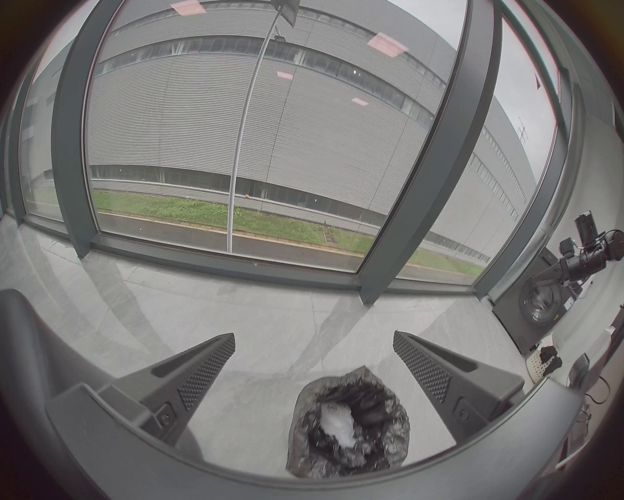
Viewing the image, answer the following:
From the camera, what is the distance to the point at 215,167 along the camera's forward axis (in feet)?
1.458

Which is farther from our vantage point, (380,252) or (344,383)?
(380,252)

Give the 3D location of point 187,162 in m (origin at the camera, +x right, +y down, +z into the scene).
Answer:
(-0.388, -0.276, 0.410)

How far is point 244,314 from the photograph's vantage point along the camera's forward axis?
1.732ft

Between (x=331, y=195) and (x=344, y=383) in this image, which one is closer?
(x=344, y=383)

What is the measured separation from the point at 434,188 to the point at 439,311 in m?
0.781

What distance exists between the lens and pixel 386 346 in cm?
58.3

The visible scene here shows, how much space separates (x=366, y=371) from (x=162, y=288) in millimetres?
679

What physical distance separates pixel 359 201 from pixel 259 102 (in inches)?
18.46

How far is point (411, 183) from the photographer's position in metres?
0.556

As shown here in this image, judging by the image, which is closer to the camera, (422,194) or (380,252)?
(422,194)

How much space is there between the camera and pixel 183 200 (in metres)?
0.479

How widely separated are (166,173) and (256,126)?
1.091 feet

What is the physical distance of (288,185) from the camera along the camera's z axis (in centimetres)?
52.9

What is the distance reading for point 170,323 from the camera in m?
0.402

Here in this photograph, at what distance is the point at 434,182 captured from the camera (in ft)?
1.524

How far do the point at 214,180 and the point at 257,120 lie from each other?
0.228 meters

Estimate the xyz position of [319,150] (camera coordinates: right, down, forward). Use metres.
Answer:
(0.023, -0.311, 0.474)

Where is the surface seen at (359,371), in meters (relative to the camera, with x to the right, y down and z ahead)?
(0.098, 0.247, 0.292)

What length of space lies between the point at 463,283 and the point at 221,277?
1.729 meters

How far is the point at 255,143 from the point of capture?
0.428 meters

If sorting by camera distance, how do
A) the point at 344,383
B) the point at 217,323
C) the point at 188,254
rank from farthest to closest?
1. the point at 188,254
2. the point at 217,323
3. the point at 344,383

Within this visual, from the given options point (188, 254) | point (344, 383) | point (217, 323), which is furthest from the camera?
point (188, 254)
